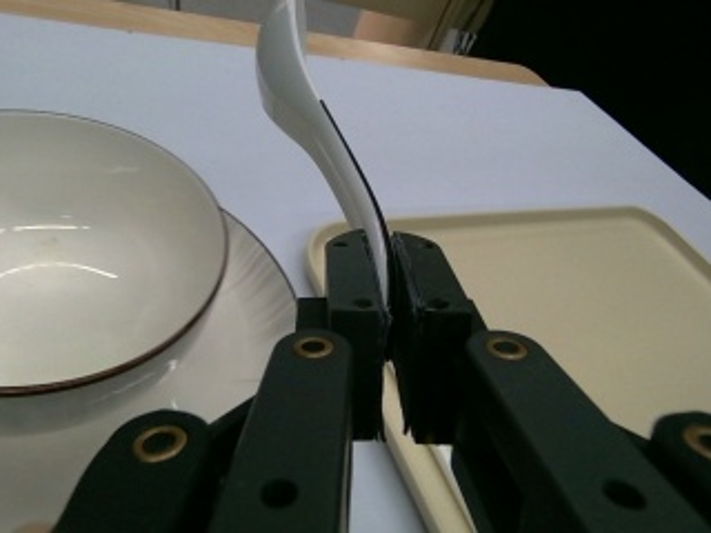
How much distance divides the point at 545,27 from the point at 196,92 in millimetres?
1272

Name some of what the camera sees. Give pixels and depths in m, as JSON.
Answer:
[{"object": "white spoon", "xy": [323, 134], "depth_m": 0.110}]

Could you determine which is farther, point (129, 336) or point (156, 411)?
point (129, 336)

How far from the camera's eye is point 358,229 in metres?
0.12

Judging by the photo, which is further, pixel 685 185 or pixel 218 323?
pixel 685 185

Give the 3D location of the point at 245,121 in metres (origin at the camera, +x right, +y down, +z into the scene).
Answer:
(-0.080, -0.105, 0.345)

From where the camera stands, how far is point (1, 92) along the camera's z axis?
27.3 cm

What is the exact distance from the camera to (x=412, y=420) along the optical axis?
0.277 feet

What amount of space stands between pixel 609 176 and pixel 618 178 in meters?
0.01

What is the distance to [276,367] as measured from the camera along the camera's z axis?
0.225ft

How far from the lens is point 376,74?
18.99 inches

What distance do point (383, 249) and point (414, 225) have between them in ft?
0.73

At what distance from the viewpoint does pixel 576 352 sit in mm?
307

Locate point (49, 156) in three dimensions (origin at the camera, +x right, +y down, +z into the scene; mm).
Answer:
(-118, -43, 180)

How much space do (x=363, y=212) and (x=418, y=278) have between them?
0.03 m

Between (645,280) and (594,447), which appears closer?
(594,447)

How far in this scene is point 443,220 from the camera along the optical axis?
1.084ft

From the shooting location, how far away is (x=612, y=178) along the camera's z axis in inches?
20.43
